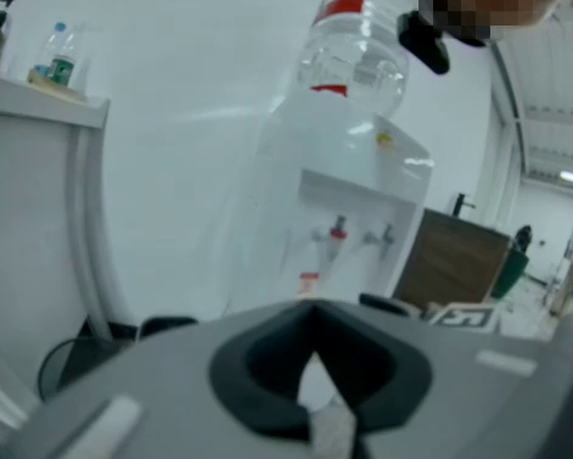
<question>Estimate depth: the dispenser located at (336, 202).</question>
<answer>268 millimeters</answer>
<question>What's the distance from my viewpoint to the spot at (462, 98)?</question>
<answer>701 millimeters</answer>
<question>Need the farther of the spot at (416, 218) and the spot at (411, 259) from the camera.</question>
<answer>The spot at (411, 259)</answer>
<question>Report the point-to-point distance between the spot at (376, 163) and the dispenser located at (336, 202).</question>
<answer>83 millimeters</answer>
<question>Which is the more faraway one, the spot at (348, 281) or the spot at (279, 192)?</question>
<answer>The spot at (348, 281)</answer>
